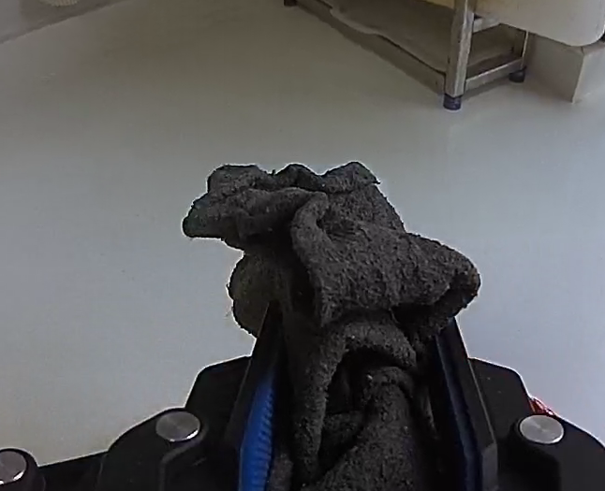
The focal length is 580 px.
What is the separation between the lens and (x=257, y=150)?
344mm

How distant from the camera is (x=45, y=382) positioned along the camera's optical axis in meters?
0.23

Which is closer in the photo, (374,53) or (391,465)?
(391,465)

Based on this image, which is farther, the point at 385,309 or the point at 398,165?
the point at 398,165

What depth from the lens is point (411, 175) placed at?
0.32 metres

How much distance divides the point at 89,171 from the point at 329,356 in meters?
0.28

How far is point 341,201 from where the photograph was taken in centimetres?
11.3

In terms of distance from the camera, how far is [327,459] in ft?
0.31

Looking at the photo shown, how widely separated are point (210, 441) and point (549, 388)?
0.619ft

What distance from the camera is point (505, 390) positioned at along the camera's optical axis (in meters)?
0.09

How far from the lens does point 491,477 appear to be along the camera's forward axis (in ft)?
0.24

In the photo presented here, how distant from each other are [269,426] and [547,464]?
0.04m

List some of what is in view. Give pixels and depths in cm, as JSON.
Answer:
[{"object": "dark grey rag", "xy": [350, 298], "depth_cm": 9.3}]

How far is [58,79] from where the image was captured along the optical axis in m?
0.41

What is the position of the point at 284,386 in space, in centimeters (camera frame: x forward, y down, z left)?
(9.9, 2.5, 0.3)

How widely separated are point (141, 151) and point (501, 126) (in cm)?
23.2

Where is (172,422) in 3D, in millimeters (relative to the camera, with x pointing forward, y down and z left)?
(82, 27, 20)
